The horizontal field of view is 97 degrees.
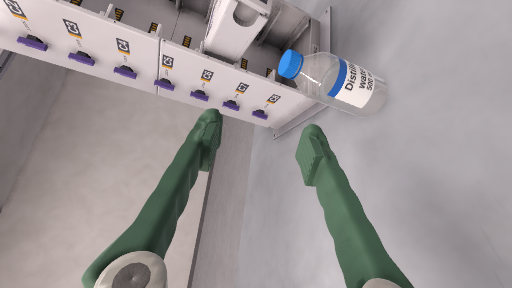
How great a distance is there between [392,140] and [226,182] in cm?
367.0

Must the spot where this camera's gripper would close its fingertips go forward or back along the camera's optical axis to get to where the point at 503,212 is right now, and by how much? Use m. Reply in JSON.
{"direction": "forward", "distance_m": 0.033}

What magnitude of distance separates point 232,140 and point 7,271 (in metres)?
3.959

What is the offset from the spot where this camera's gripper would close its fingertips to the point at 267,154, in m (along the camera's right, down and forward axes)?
(0.033, 0.039, 0.557)

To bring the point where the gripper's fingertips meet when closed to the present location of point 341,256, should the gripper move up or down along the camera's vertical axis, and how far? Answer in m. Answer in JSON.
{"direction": "down", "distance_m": 0.055}

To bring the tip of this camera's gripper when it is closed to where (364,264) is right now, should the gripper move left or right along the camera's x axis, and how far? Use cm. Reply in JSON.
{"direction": "right", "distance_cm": 3.6}

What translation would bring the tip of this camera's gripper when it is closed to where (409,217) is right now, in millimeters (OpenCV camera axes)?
(188, 98, 108)

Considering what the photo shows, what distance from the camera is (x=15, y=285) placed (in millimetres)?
3446

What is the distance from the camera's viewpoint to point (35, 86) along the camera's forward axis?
363.3 centimetres

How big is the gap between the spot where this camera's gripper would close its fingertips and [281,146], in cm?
48.4

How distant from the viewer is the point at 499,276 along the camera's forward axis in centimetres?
20.2

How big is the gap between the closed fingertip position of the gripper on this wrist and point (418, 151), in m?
0.238

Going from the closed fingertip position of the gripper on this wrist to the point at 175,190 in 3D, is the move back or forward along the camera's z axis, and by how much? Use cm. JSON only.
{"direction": "back", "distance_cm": 7.7}

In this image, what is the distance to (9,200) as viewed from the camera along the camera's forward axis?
3675 mm

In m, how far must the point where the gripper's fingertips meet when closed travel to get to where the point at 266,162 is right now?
0.553

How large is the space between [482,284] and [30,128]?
535.3cm

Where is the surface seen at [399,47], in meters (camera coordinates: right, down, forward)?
(0.228, -0.153, 0.361)

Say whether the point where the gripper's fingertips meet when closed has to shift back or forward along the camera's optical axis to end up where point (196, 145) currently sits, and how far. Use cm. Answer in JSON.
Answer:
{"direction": "back", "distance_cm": 4.4}

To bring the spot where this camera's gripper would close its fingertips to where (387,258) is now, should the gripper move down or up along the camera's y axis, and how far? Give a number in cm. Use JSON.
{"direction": "down", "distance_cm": 4.8}

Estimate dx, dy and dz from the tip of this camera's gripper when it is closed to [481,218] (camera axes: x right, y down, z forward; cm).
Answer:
(21.7, 7.8, 4.6)
